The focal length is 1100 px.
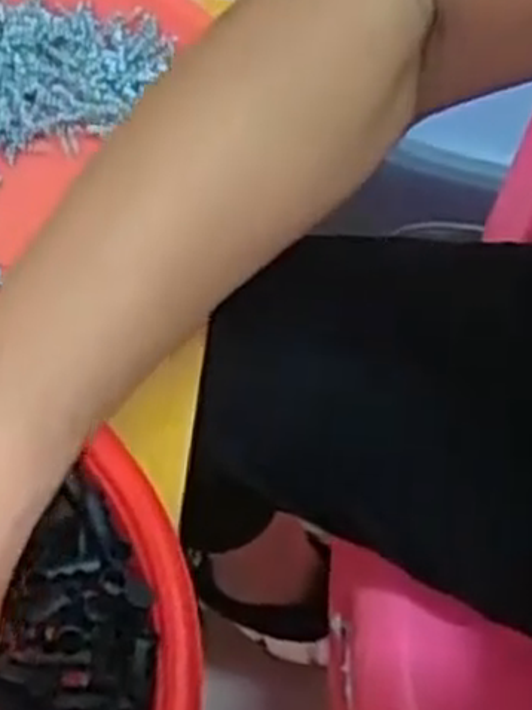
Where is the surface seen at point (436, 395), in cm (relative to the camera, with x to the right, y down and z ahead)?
(8.1, 1.9, 54.2)

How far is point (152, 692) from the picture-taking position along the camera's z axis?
0.34 m

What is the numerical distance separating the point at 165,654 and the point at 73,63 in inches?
10.38

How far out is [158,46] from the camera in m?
0.47

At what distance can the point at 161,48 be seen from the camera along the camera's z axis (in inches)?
18.63

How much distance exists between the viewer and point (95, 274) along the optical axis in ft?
0.99

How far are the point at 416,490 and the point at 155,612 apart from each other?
0.22m

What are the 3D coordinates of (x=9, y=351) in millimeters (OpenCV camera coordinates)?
(-69, -1, 291)

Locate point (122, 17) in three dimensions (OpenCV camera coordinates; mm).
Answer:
(-65, -153, 483)

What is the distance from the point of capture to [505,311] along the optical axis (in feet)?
1.76

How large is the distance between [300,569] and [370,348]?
296mm

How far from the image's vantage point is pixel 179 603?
0.35 meters

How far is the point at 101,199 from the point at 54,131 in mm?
177

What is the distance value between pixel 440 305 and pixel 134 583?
0.24m

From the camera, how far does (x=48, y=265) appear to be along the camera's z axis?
0.30 m

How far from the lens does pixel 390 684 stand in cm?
56.6

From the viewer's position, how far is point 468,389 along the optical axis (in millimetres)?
540
